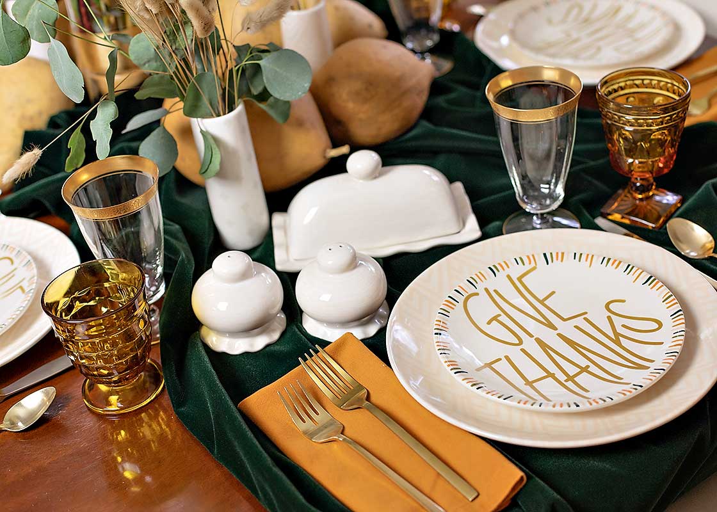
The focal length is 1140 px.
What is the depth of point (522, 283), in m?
0.962
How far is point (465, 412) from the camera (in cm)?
85.0
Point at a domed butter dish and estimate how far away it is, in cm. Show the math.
Location: (374, 213)
Edge pixels: (272, 224), (468, 200)
Size in pixels = sqrt((468 - 272)**2 + (224 - 200)**2) = 197 px
True size ~ 18.4 cm
Depth = focal length * true size / size in pixels = 1140 * 18.4 / 197 = 106.5 cm
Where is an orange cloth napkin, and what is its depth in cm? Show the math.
Location: (383, 443)
Edge pixels: (254, 393), (514, 493)
Size in pixels = sqrt((514 - 254)**2 + (493 - 393)**2) = 279 px
True size ~ 20.7 cm
Depth = focal length * true size / size in pixels = 1140 * 20.7 / 279 = 84.6 cm
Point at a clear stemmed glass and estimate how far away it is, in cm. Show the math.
Location: (537, 141)
Edge pixels: (532, 66), (541, 228)
Size in pixels = sqrt((541 - 532)**2 + (228 - 66)**2) = 162 px
True size ~ 14.5 cm
Depth = focal length * true size / size in pixels = 1140 * 14.5 / 162 = 102.0 cm
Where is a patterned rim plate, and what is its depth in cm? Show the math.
Location: (559, 329)
Edge pixels: (435, 332), (684, 329)
Size in pixels = sqrt((684 - 435)**2 + (332 - 329)**2) = 249 px
True size ~ 19.9 cm
Depth = focal length * true size / size in pixels = 1140 * 19.9 / 249 = 91.1 cm
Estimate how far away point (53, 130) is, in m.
1.207
